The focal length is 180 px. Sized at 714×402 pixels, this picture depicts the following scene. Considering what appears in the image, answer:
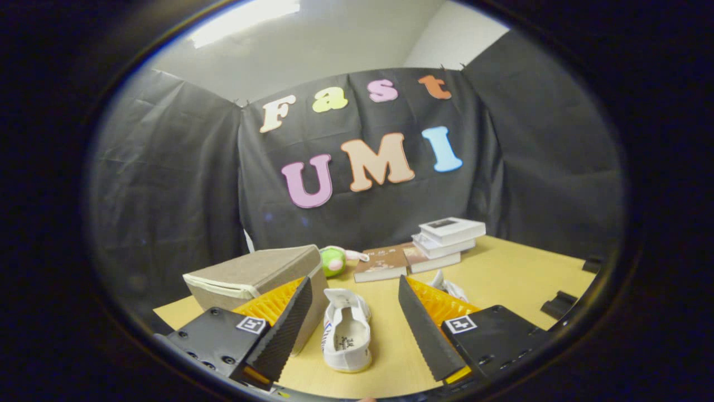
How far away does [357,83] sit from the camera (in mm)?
996

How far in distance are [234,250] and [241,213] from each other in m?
0.303

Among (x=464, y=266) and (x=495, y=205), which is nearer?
(x=464, y=266)

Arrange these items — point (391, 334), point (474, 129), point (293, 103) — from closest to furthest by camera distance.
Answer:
point (391, 334), point (474, 129), point (293, 103)

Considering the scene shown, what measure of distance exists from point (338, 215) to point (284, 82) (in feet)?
4.330

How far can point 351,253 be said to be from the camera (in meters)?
0.650

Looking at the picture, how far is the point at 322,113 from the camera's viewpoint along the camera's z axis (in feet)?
3.340

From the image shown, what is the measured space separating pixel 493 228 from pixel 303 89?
1.698 meters

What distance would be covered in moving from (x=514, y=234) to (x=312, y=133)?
1.460 meters

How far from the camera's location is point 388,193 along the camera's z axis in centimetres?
97.9

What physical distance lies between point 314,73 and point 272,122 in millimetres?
581

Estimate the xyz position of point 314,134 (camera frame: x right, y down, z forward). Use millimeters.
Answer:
(-287, -523, 1020)

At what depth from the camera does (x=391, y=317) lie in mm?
313

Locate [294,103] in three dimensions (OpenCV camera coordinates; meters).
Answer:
(-0.478, -0.867, 1.045)

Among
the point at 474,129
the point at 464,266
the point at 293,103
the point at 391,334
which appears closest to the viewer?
the point at 391,334

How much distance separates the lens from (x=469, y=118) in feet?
2.931

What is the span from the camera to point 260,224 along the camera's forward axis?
106.0cm

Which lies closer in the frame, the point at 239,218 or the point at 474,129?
the point at 474,129

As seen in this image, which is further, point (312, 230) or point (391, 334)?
point (312, 230)

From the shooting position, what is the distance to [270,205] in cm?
104.6

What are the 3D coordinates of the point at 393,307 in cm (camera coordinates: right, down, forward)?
(7.2, 25.8, 35.1)

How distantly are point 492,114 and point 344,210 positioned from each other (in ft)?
4.108

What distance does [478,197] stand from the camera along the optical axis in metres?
0.920
